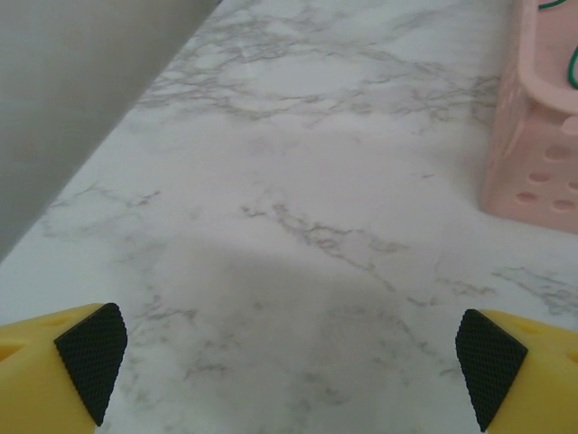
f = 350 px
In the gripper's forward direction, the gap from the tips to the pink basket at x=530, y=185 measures 7 cm.
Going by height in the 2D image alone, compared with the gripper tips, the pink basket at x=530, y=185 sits higher.
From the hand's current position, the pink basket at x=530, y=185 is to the right.
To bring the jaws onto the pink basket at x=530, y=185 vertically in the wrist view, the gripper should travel 1 cm up.
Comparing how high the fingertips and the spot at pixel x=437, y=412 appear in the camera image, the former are higher.
